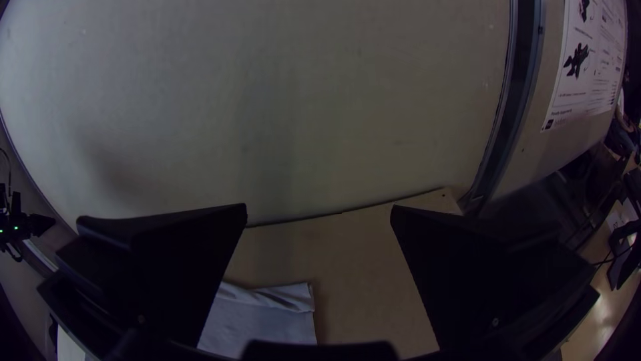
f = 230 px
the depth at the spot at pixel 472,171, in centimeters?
About 45.8cm.
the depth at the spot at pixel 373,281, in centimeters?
About 33.2cm.
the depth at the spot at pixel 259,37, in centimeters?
About 26.0cm.
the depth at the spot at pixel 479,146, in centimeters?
About 41.1cm.
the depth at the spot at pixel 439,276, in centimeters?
About 6.4cm.
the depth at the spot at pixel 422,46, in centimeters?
About 28.1cm.
